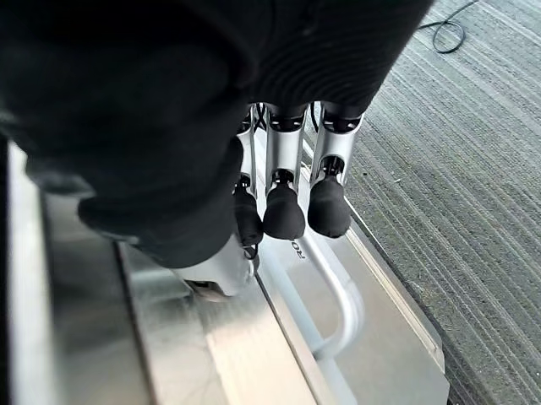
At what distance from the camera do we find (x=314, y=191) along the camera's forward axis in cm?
13.7

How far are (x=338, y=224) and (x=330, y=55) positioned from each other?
0.073 metres

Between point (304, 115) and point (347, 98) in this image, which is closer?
point (347, 98)

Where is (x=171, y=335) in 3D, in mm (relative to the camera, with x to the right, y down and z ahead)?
(-49, 68, 153)

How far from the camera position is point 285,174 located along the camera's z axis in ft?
0.492

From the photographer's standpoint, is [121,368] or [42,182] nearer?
[42,182]

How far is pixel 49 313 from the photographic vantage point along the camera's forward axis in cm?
12.3

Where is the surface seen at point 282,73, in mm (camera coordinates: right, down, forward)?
(7, -38, 70)

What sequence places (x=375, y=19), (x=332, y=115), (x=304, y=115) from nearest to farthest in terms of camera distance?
(x=375, y=19)
(x=332, y=115)
(x=304, y=115)

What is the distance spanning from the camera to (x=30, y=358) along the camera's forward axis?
0.368ft

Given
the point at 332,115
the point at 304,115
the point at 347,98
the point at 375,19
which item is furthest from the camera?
the point at 304,115

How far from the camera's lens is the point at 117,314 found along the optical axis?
0.492 ft

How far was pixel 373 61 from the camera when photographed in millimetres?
70

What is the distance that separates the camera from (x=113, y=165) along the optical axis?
0.052 metres

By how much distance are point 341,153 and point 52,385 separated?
0.165 metres

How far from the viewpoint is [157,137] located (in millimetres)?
51

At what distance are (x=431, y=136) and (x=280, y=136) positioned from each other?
0.623 meters

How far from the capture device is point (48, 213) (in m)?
0.146

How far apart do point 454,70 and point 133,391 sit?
2.837 feet

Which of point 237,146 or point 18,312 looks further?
point 18,312

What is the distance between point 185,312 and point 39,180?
11.0 centimetres

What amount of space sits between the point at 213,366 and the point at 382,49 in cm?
15.8

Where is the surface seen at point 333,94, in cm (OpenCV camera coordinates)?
(2.3, -3.7, 8.1)
